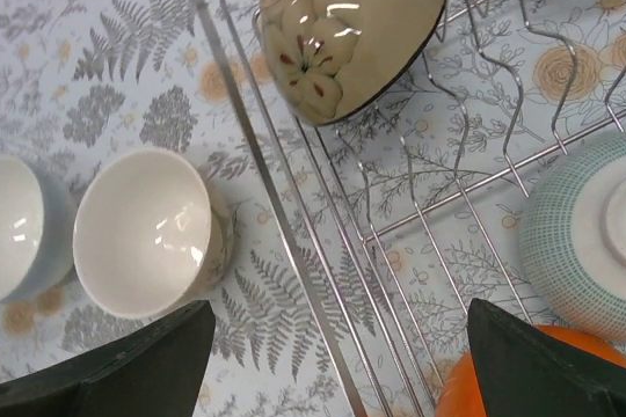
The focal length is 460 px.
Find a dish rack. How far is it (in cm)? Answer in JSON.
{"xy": [334, 155], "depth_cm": 33.4}
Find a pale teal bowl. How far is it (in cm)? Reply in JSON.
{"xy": [617, 302], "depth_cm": 20.6}
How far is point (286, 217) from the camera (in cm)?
34.2
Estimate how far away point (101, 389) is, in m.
0.082
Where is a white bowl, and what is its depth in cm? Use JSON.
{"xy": [24, 210], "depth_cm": 39.1}
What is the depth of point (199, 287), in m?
0.297
